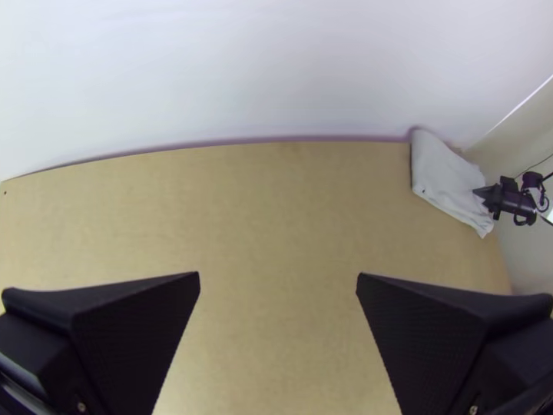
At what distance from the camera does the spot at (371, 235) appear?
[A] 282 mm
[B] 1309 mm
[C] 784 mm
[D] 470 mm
[D] 470 mm
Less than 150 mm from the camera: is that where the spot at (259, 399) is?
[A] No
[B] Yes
[A] No
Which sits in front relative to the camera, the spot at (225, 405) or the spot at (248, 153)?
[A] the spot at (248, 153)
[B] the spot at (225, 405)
[B] the spot at (225, 405)
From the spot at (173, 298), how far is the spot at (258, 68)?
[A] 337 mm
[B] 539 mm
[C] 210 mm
[A] 337 mm
